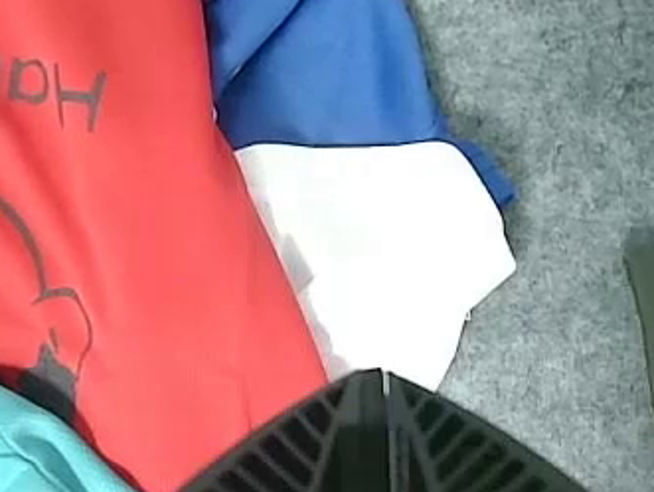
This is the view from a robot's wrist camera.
Camera-to-surface at (117, 151) range? Reply in plain English.
Answer:
The range from the camera to the surface at (117, 151) is 24.3 cm.
Give me the range from the camera to the surface at (26, 485). Reply in plain English.
Answer:
The surface at (26, 485) lies at roughly 24.7 cm from the camera.
Report the depth value at the surface at (510, 89). Reply in plain English.
Answer:
The z-distance from the camera to the surface at (510, 89) is 27.0 cm.
In three-dimensional space, how far apart are the surface at (564, 234) and the surface at (394, 279)? Reply in plain English.
Answer:
The segment joining the surface at (564, 234) and the surface at (394, 279) has a length of 5.7 cm.
